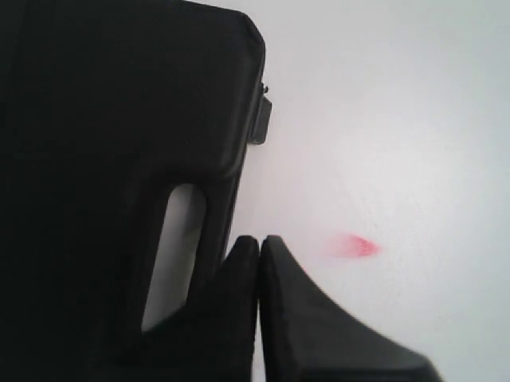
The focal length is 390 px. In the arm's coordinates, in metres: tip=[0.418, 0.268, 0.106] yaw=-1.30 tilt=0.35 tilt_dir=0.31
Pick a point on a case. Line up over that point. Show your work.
Case: pixel (96, 159)
Where the gripper would land: (255, 228)
Gap right in the image ≈ -0.077 m
Gap up in the image ≈ 0.039 m
Image right, in the arm's axes = (cos(yaw), sin(yaw)) = (cos(-1.30), sin(-1.30)) = (0.267, -0.964)
Image up, in the arm's axes = (-sin(yaw), cos(yaw)) = (0.964, 0.267)
Move = gap right × image right + gap up × image up = -0.077 × (0.267, -0.964) + 0.039 × (0.964, 0.267) = (0.017, 0.085) m
New position = tip + move = (0.418, 0.268) + (0.017, 0.085) = (0.435, 0.353) m
Distance to move = √(0.017² + 0.085²) = 0.087 m
Lined up already (within 0.02 m)? 0.087 ≥ 0.02, so no
